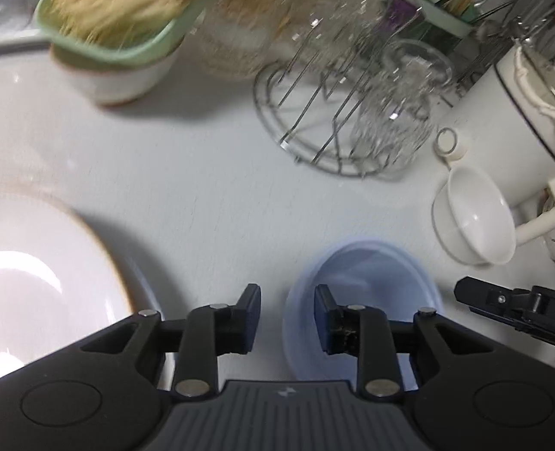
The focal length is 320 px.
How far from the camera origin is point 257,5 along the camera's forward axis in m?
0.235

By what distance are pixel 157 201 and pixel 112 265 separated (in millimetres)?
88

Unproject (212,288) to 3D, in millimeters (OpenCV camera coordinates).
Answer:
(-45, 43, 216)

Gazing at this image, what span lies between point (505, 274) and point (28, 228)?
18.90 inches

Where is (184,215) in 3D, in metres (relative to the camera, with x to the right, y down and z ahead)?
(-0.068, -0.007, 0.232)

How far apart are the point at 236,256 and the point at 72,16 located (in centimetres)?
22.5

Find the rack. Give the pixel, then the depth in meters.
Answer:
[332,128], 0.319 meters

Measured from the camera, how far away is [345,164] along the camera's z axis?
0.304 meters

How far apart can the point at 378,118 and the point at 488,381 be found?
0.749 feet

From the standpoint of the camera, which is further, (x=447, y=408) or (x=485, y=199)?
(x=485, y=199)

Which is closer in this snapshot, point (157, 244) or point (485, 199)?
point (157, 244)

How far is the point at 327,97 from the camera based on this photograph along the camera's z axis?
333 millimetres

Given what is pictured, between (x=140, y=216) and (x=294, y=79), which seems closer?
(x=140, y=216)

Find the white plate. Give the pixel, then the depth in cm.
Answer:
[30, 274], 16.5 cm

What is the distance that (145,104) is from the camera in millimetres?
259

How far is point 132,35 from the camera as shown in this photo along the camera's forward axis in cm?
17.7

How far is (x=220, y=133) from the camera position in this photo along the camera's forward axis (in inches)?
10.71

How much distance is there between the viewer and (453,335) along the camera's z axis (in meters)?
0.083

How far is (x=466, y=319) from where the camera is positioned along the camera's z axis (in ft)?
0.912

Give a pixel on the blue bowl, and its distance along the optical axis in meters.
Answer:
[370,265], 0.211 meters
